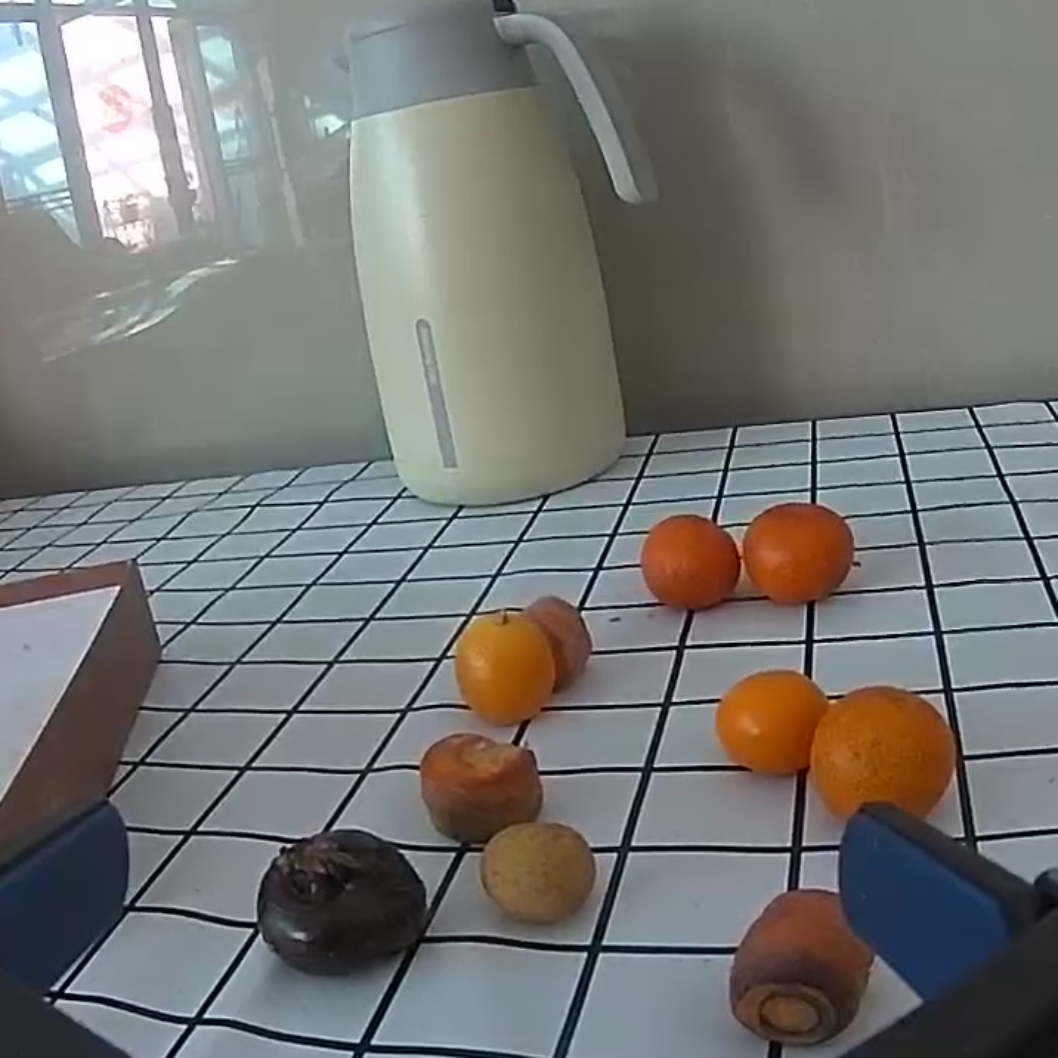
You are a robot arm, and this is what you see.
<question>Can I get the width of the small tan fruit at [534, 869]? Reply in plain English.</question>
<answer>To grasp the small tan fruit at [534, 869], the gripper must open about 1.1 inches.</answer>
